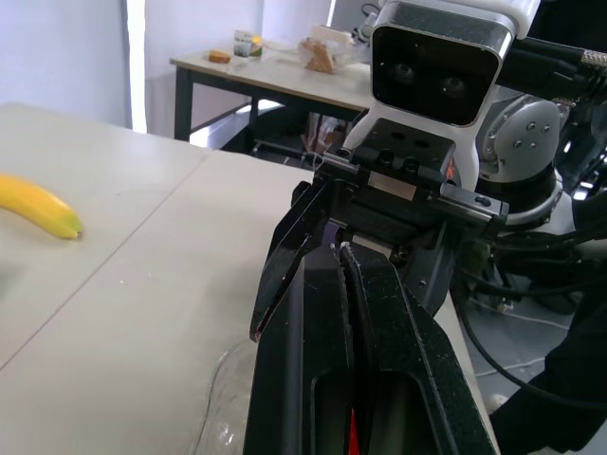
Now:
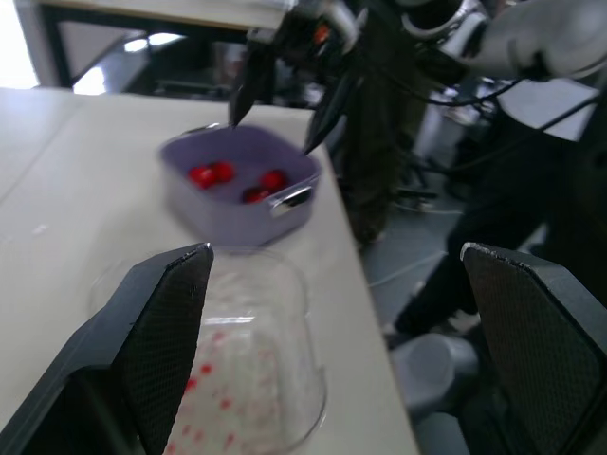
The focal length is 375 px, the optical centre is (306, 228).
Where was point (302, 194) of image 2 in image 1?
hidden
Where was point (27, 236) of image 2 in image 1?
[142, 281]
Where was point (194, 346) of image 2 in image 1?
on the gripper
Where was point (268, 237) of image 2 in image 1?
hidden
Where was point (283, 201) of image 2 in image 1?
hidden
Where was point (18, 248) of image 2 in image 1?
[132, 292]
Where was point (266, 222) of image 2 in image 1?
hidden
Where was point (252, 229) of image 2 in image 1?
hidden
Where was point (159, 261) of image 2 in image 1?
on the gripper
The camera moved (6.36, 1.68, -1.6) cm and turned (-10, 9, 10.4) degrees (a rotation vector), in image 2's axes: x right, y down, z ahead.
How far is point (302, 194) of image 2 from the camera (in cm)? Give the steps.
Same point in image 1: hidden, so can't triangulate
Depth ≈ 38.9 cm
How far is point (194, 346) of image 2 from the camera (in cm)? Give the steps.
Same point in image 1: it moves with the camera, so can't triangulate
Depth ≈ 8.6 cm
